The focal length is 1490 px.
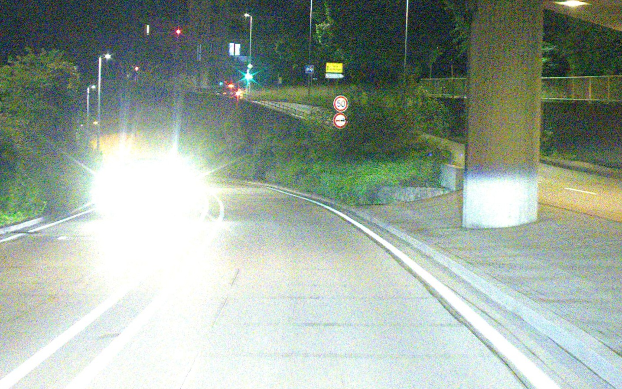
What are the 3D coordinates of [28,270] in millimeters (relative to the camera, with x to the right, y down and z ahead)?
(-3677, 984, 19403)

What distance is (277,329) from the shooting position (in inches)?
517

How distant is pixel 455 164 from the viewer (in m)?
42.2

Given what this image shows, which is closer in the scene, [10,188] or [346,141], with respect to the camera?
[10,188]

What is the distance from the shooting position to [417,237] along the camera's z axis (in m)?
26.4

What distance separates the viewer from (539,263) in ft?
62.5

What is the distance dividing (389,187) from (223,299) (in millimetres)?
26538

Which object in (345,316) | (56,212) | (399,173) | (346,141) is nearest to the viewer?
(345,316)

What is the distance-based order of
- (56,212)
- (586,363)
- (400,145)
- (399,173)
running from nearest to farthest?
(586,363), (56,212), (399,173), (400,145)

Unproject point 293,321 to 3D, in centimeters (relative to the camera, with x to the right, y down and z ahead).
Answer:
(-17, 117, 1385)

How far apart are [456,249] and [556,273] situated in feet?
15.3

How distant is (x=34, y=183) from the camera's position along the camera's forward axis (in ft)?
105

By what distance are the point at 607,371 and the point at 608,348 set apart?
1.91 feet

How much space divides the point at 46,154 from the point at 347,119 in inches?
897

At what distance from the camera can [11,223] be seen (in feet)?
97.0

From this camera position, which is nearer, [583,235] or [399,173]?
[583,235]

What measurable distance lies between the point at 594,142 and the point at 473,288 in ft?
131

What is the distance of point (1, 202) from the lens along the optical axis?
29.6 meters

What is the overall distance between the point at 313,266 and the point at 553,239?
4.51 metres

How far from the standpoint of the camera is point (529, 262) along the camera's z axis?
19043mm

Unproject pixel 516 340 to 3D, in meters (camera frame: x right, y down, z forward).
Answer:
(1.72, 1.22, 12.48)

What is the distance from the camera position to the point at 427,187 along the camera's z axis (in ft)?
134
